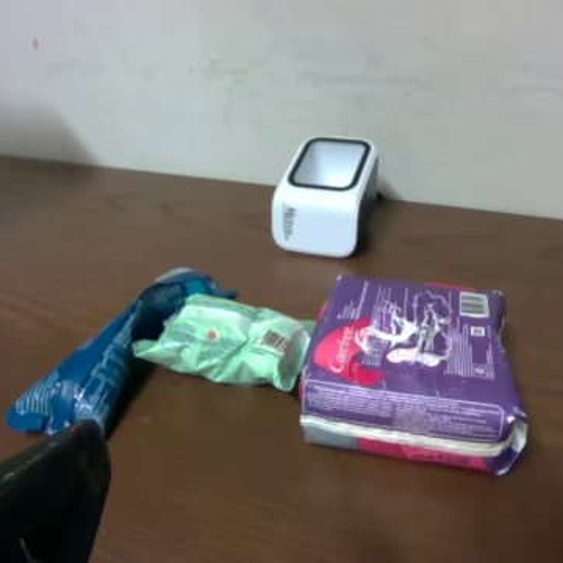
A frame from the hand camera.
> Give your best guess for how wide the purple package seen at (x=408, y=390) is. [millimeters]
116 millimeters
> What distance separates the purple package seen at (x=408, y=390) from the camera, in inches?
11 inches
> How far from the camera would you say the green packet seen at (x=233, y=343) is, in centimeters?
34 centimeters
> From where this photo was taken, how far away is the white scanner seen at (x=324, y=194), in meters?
0.48 meters
